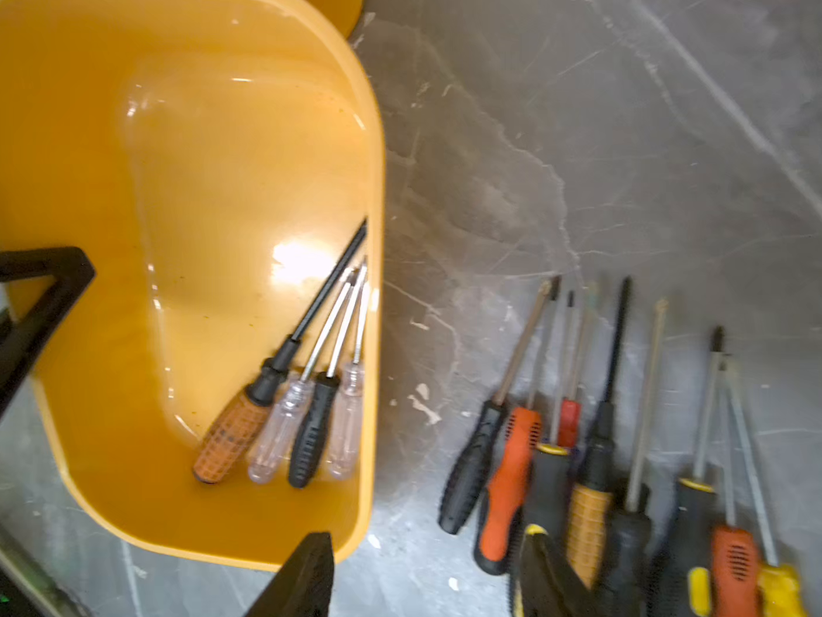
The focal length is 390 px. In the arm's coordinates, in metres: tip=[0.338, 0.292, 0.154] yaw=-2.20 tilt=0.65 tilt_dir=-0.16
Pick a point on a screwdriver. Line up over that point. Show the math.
Screwdriver: pixel (475, 460)
Spot straight below the gripper: (496, 452)
Error right in the picture ≈ -0.011 m
Error up in the picture ≈ -0.003 m
Picture right, in the arm's axes = (cos(yaw), sin(yaw)) = (cos(-2.20), sin(-2.20)) = (-0.589, -0.808)
Picture up, in the arm's axes = (-sin(yaw), cos(yaw)) = (0.808, -0.589)
Move = error right × picture right + error up × picture up = -0.011 × (-0.589, -0.808) + (-0.003) × (0.808, -0.589) = (0.004, 0.011) m
New position = tip + move = (0.338, 0.292) + (0.004, 0.011) = (0.342, 0.303) m
Length of the move = √(0.004² + 0.011²) = 0.012 m
Already lined up (within 0.02 m)? 0.012 < 0.02, so yes
